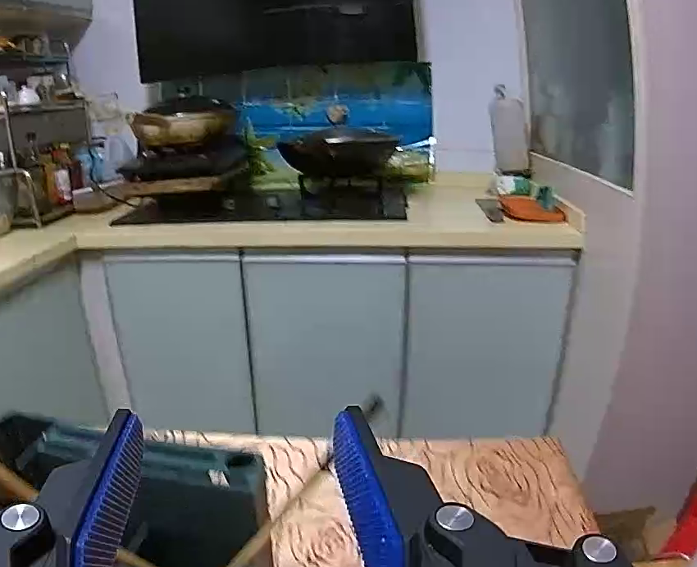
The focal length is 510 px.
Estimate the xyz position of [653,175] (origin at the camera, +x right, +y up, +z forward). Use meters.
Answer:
(0.504, 0.172, 0.697)

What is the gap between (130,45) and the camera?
1.469 meters

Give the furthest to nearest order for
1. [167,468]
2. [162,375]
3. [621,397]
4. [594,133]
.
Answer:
[162,375] > [594,133] > [621,397] > [167,468]

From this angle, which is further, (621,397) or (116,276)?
(116,276)

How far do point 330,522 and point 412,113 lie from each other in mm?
1306

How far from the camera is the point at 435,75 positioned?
144.9 cm

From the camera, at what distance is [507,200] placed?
45.67 inches

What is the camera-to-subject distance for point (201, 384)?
123.5cm

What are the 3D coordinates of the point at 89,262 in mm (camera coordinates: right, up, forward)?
(-642, 57, 1145)

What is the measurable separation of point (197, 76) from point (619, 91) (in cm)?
116.4

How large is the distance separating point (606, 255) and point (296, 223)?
0.665 metres

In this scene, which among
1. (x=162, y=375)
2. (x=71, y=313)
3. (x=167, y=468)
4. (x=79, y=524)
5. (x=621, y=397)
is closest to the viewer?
(x=79, y=524)

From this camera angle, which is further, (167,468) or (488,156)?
(488,156)

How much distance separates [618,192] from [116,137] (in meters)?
1.515

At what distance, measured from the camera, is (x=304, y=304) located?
112.7 cm

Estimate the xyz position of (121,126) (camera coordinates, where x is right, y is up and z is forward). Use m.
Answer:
(-0.756, 0.550, 1.549)

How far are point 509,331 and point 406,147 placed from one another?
27.45 inches

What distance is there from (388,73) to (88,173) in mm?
1004

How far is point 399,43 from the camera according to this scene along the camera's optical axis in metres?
1.321

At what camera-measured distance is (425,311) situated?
1107 millimetres

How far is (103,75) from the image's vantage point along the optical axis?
4.938 feet

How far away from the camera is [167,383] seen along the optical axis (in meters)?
1.247
